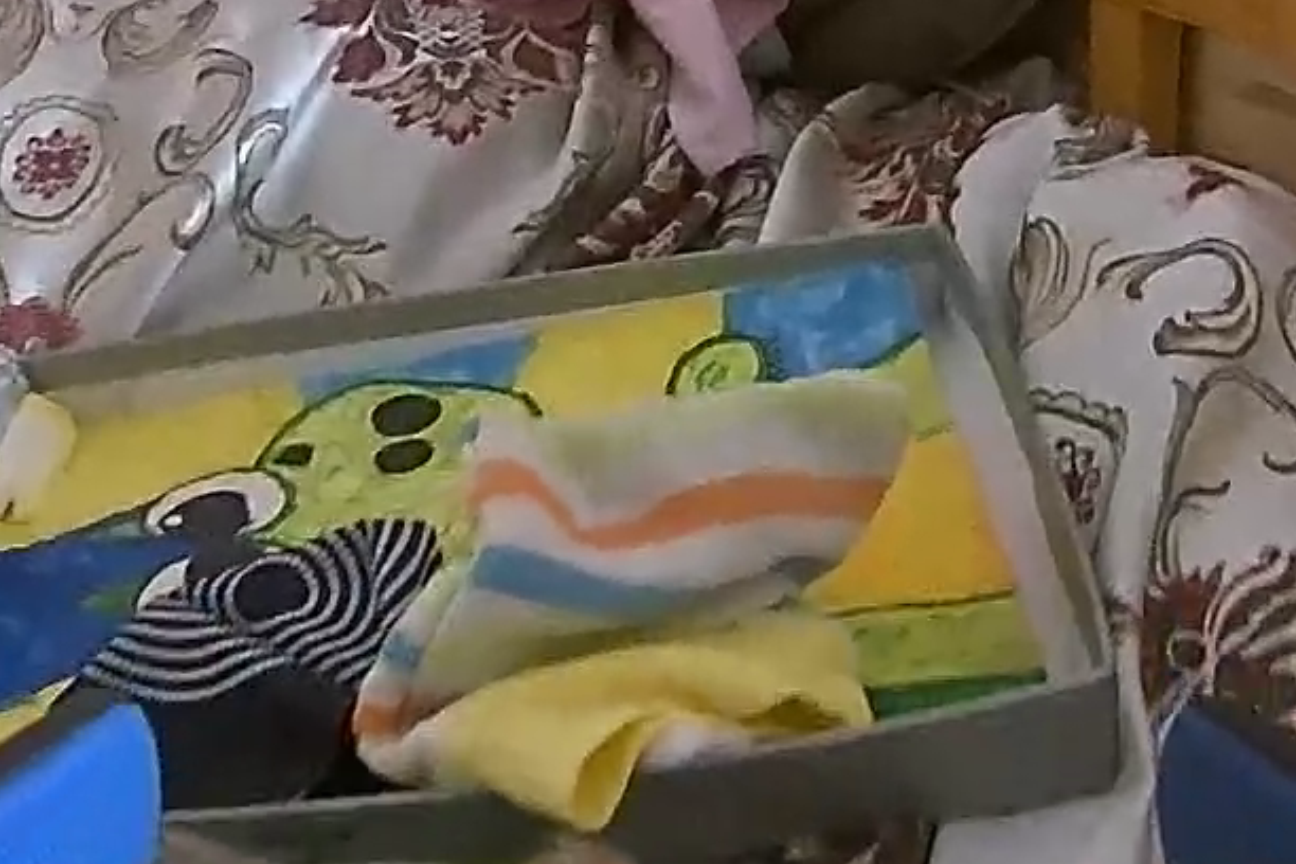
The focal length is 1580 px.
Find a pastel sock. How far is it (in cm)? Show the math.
Position in the image: (663, 534)
Edges: (594, 412), (661, 631)
Size in the image = √((661 - 594)² + (631 - 412)²) = 229 px
Real size ≈ 5.3 cm
Distance from the camera = focal length × real size / size in the image = 1580 × 5.3 / 229 = 36.6 cm
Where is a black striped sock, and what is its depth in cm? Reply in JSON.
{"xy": [261, 608], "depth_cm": 40.5}
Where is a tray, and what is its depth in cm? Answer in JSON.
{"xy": [1045, 555], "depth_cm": 39.2}
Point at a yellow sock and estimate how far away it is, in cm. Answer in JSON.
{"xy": [642, 714], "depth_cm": 32.0}
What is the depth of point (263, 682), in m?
0.376
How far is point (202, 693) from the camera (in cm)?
38.1
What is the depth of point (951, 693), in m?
0.375
